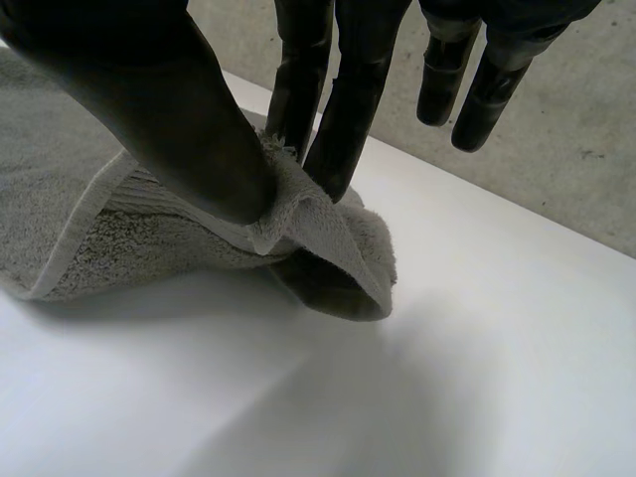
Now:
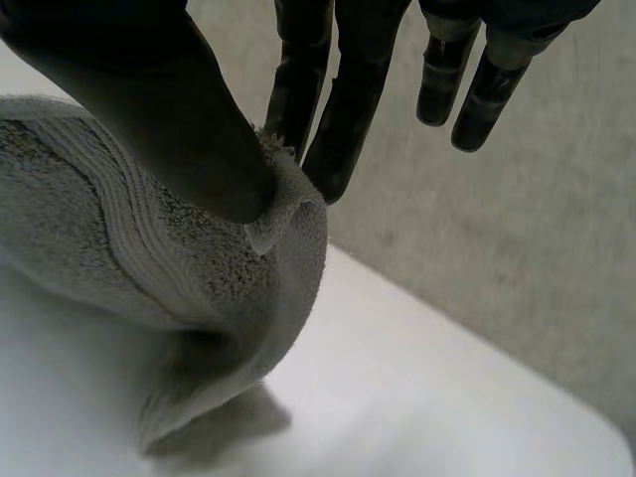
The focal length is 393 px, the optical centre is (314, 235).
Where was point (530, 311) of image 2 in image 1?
[621, 186]
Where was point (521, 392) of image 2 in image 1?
[615, 270]
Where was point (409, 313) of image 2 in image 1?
[480, 200]
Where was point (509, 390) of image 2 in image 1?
[602, 268]
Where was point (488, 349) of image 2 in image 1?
[570, 233]
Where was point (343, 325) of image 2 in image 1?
[414, 208]
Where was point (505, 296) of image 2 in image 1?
[590, 173]
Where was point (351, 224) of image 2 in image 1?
[404, 115]
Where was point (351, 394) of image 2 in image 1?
[437, 269]
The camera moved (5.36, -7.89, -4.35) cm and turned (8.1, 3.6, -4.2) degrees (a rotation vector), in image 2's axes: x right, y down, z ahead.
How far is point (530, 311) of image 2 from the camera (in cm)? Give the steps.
Same point in image 1: (621, 186)
Lens distortion: small
With the camera's turn undone = (621, 186) rotated by (-8.1, -3.6, 4.2) degrees = (583, 263)
Shift in x = 583 - 530 = 53 px
Pixels from centre = 583 - 314 = 269 px
Depth = (focal length × move right - pixels from centre × move ahead) / shift = (393 × 5.36 - 269 × (-4.35)) / 53 = (2106.48 - (-1170.15)) / 53 = 3276.63 / 53 = 61.8 cm
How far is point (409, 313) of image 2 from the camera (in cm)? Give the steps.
Same point in image 1: (480, 200)
Lens distortion: small
With the camera's turn undone = (480, 200) rotated by (-8.1, -3.6, 4.2) degrees = (452, 267)
Shift in y = 267 - 313 = -46 px
Pixels from centre = 267 - 235 = 32 px
Depth = (focal length × move down - pixels from centre × move ahead) / shift = (393 × (-7.89) - 32 × (-4.35)) / (-46) = (-3100.77 - (-139.2)) / (-46) = -2961.57 / (-46) = 64.4 cm
